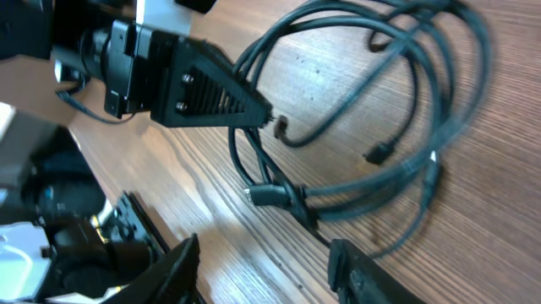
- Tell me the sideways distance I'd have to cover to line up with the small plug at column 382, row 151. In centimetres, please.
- Right 12.1cm.
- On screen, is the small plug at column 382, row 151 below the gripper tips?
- No.
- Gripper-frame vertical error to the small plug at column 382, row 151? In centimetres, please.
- Down 5.1cm.
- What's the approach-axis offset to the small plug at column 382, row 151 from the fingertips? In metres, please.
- 0.195m.
